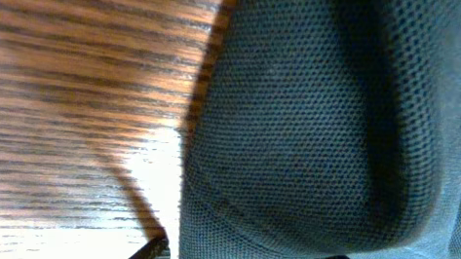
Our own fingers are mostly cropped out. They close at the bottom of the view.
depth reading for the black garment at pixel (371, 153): 6.5 cm
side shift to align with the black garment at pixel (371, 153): 2.7 cm to the right
